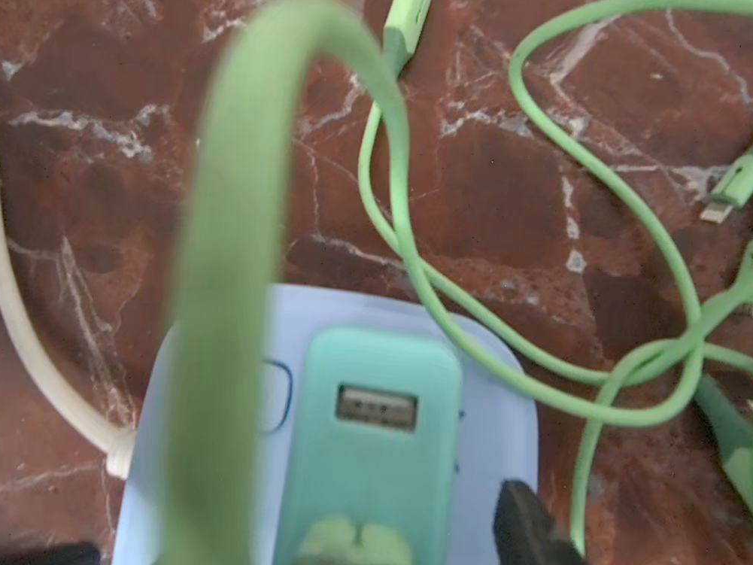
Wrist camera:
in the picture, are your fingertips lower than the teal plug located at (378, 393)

yes

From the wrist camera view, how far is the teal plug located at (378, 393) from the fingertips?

2.9 cm

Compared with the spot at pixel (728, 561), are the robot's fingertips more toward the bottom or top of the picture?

top

